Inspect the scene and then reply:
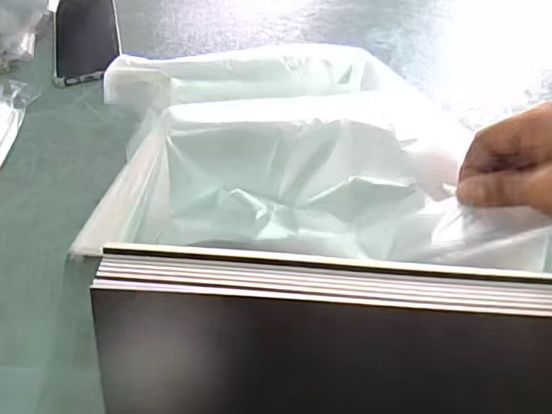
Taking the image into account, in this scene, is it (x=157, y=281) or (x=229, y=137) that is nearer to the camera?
(x=157, y=281)

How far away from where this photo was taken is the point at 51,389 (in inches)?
14.72

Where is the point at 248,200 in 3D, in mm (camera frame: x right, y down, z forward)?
(-22, -5, 402)

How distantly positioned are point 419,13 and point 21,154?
49.5cm

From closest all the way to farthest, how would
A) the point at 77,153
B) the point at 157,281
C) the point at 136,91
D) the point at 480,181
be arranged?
the point at 157,281 → the point at 480,181 → the point at 136,91 → the point at 77,153

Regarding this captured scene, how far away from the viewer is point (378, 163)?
15.82 inches

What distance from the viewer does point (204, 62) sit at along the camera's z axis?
16.45 inches

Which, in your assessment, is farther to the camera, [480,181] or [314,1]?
[314,1]

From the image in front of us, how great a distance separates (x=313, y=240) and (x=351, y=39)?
353 mm

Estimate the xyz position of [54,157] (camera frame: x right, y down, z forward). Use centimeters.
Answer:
(-22.5, -5.1, 51.7)

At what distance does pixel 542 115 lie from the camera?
12.12 inches

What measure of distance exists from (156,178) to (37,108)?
0.850 feet

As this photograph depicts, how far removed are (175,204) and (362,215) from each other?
13.3 centimetres

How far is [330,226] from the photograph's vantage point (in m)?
0.388

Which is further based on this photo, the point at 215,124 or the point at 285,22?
the point at 285,22

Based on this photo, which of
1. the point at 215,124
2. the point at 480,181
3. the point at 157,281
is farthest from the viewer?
the point at 215,124

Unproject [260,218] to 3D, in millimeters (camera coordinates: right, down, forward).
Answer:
(-14, 8, 393)

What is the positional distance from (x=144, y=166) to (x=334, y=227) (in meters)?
0.144

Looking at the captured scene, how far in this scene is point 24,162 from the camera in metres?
0.508

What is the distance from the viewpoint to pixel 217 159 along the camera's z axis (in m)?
0.395

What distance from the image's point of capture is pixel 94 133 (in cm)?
54.3

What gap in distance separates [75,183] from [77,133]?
0.067 meters

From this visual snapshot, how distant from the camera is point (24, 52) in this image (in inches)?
23.92
